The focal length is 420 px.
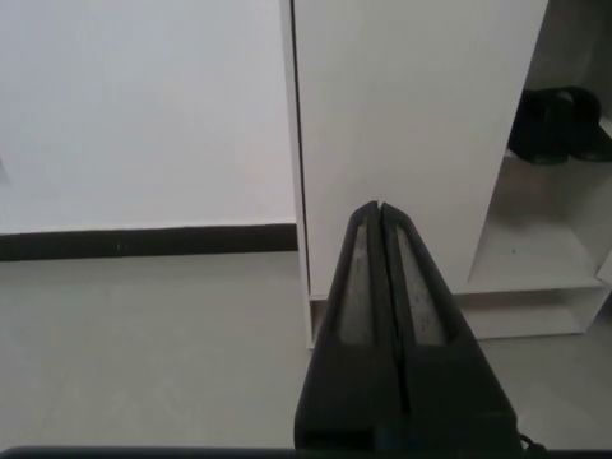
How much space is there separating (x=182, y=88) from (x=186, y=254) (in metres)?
0.350

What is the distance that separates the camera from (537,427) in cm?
61.9

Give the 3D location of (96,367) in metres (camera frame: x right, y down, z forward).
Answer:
(-0.358, 0.238, 0.747)

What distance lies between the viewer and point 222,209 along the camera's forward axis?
2.785 feet

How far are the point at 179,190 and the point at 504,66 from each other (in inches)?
24.04

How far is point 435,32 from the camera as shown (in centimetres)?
38.5

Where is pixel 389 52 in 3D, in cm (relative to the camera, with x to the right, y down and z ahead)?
(8.0, -16.9, 39.5)

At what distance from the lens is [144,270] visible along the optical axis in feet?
2.913

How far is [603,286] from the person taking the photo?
629 mm

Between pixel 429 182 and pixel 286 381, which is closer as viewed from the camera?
pixel 429 182

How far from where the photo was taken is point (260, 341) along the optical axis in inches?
29.73

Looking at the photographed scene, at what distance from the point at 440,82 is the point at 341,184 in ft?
0.507

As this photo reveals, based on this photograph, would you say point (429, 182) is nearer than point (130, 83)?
Yes

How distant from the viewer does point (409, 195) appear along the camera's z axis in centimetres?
50.6

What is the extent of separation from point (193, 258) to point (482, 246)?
1.897 ft

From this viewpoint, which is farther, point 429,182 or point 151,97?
point 151,97

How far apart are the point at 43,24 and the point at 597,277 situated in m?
0.932

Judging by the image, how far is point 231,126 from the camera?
2.431 feet

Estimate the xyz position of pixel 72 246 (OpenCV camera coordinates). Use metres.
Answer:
(-0.473, 0.036, 0.894)

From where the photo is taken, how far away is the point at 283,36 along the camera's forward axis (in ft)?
1.244
